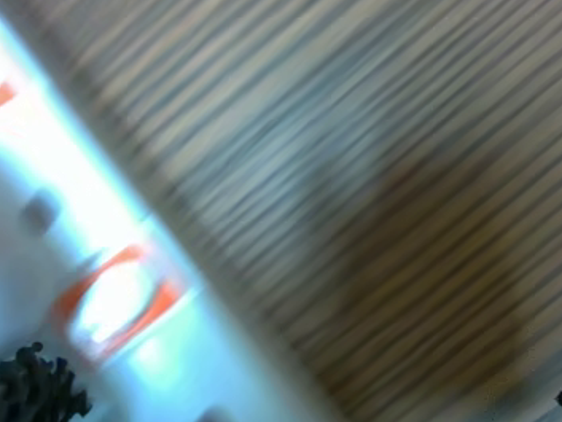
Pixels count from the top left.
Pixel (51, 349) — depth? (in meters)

0.106 meters, roughly.

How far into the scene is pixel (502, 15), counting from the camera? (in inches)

Depth: 4.5 inches.

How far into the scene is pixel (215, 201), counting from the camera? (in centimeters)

That's 12.7 centimeters.

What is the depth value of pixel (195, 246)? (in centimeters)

About 12.3 centimeters from the camera.

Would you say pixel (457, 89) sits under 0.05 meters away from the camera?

No.

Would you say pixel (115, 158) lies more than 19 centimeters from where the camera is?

No.

